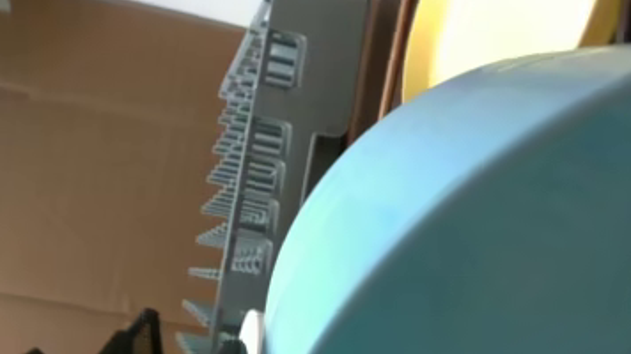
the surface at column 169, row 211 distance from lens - 42.8 in
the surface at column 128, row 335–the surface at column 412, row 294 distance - 16.0 in
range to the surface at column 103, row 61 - 42.1 in
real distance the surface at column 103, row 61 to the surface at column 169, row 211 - 12.5 in
